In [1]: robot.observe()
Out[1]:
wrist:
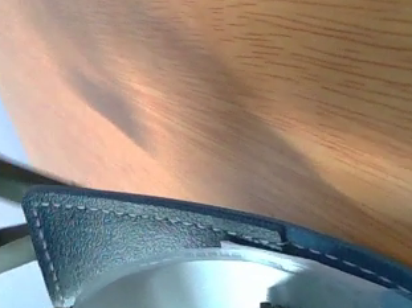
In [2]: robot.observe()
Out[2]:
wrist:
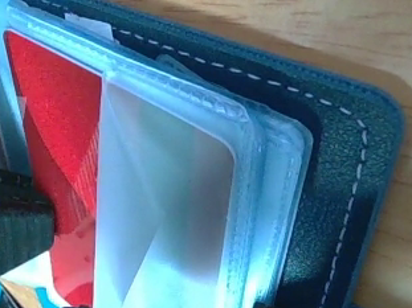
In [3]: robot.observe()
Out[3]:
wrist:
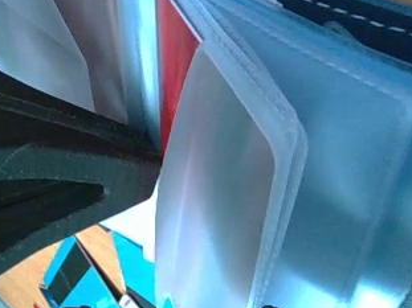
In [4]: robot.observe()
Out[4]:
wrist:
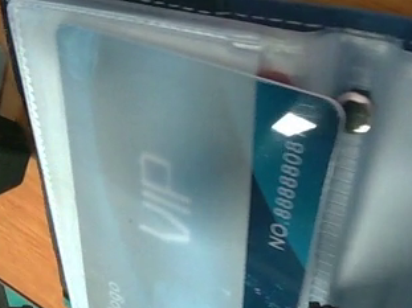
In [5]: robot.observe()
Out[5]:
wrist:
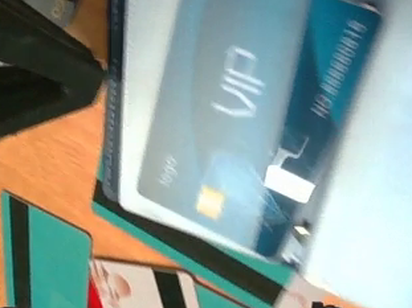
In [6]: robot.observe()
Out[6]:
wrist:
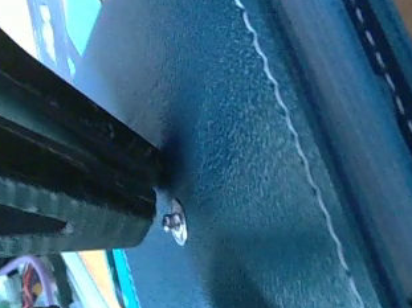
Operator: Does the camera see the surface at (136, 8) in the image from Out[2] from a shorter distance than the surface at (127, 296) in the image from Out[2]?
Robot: Yes.
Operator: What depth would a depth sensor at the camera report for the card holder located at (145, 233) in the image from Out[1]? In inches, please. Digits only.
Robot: 4
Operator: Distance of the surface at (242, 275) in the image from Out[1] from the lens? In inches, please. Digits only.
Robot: 4
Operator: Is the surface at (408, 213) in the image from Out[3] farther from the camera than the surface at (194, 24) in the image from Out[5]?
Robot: No.
